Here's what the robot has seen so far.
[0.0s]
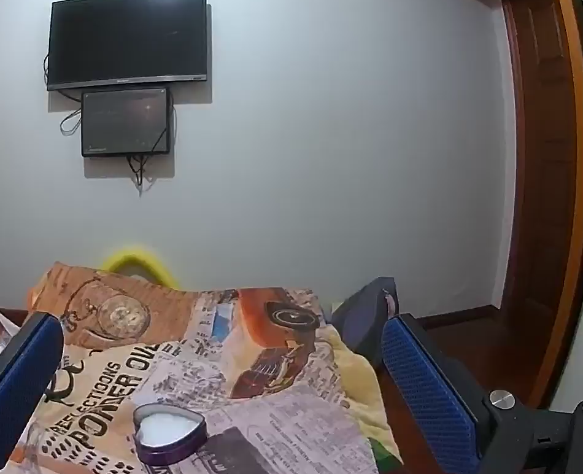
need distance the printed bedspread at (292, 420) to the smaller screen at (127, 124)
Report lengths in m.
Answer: 1.37 m.
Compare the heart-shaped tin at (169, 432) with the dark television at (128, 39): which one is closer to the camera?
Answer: The heart-shaped tin.
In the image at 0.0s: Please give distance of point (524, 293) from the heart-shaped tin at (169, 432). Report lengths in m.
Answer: 2.08 m.
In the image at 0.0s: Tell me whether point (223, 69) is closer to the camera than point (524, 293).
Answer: Yes.
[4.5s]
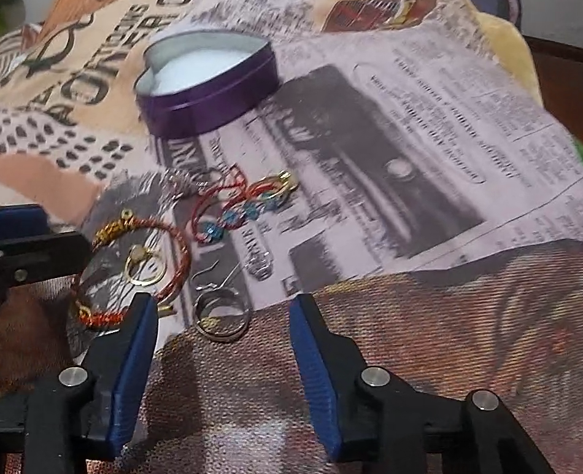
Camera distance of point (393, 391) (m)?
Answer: 0.08 m.
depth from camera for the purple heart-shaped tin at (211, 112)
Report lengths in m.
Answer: 0.22 m.
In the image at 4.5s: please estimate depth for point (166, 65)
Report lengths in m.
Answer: 0.24 m.
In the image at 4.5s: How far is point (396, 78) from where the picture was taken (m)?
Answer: 0.25 m.
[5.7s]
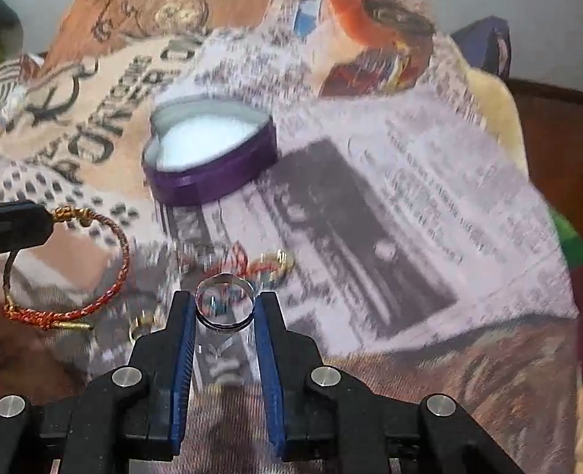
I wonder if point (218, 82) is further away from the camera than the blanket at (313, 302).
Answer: Yes.
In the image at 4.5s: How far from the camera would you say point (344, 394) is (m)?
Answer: 0.08 m.
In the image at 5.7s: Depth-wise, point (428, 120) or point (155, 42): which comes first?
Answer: Point (428, 120).
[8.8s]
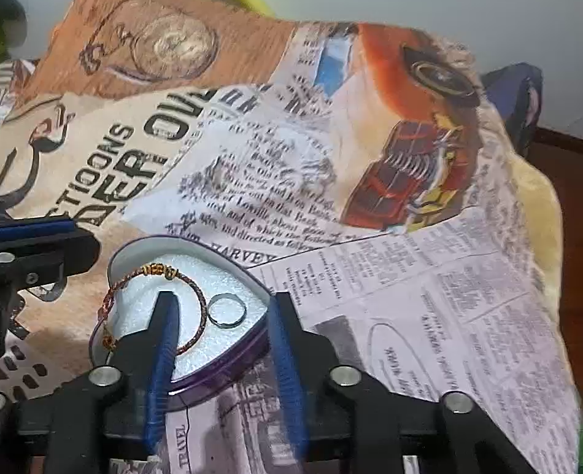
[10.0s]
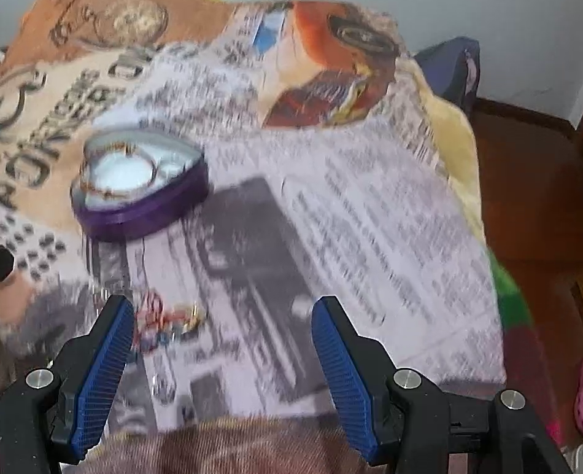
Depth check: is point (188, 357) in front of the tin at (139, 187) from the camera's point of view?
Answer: Yes.
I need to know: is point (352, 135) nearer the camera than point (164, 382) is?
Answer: No.
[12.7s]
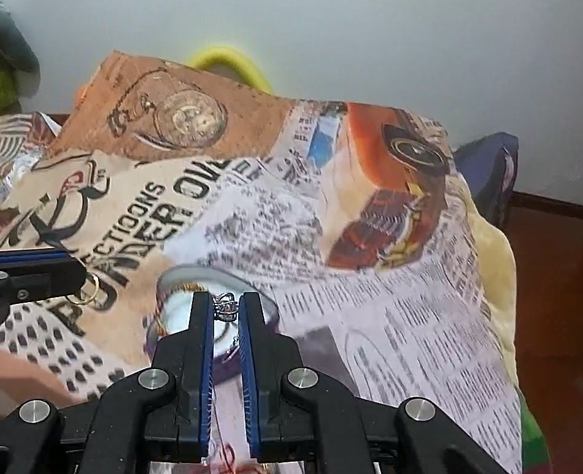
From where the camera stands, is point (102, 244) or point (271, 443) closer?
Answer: Point (271, 443).
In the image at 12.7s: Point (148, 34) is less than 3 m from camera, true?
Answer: Yes.
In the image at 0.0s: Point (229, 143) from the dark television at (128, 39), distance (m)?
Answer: 0.65 m.
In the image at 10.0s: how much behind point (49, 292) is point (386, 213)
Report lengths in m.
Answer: 0.08 m.
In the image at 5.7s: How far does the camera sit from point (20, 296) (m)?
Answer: 0.17 m.
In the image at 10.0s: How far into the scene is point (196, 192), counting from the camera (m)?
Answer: 0.26 m.
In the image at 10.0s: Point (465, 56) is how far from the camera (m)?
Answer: 1.18 m.
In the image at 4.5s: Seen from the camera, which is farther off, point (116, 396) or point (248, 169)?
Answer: Point (248, 169).
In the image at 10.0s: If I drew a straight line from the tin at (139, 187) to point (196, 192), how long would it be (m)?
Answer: 0.04 m.
